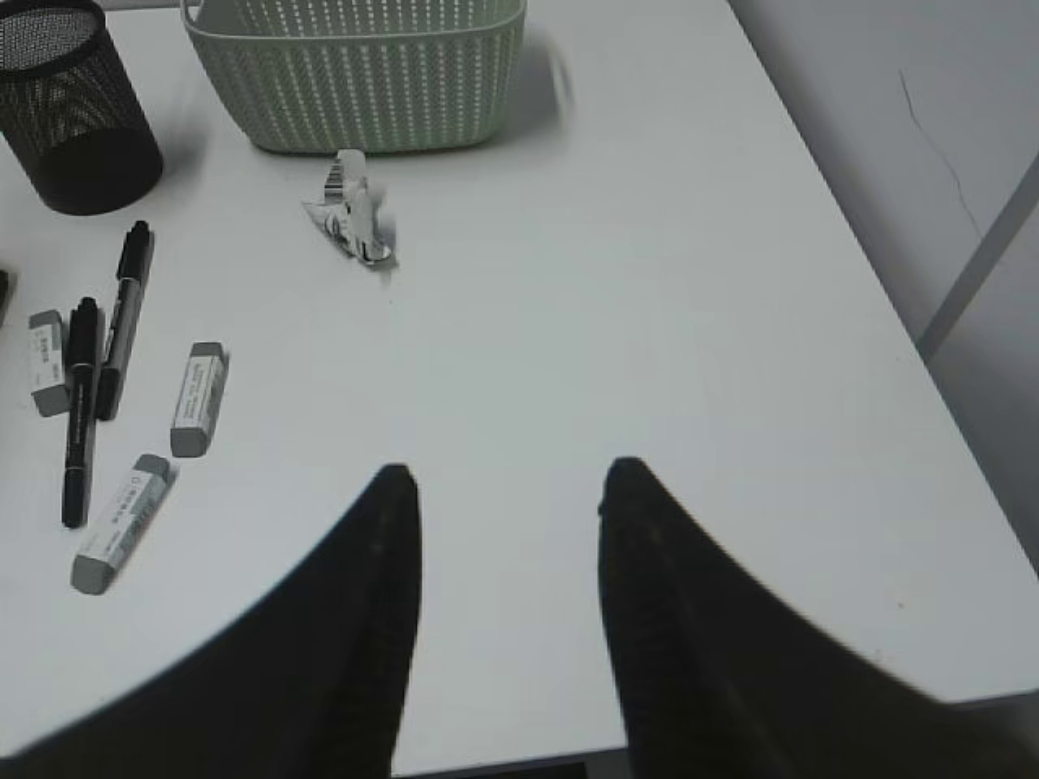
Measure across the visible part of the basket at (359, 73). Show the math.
Real size ≈ 17.5 cm
Opposite edges: (210, 77), (513, 77)
Apparent size = 513 − 210 = 303 px
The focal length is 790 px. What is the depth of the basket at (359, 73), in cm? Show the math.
Depth = focal length × real size / apparent size = 790 × 17.5 / 303 = 45.6 cm
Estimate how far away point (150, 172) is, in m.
0.484
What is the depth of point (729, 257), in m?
0.452
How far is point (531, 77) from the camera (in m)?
0.559
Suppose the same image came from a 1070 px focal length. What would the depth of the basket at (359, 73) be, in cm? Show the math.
Depth = focal length × real size / apparent size = 1070 × 17.5 / 303 = 61.8 cm
